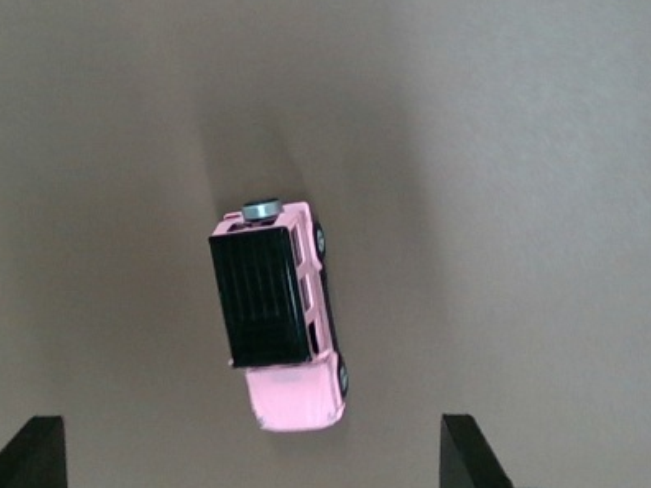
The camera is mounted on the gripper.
approach-axis distance from fingertips to the pink jeep toy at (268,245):
15.1cm
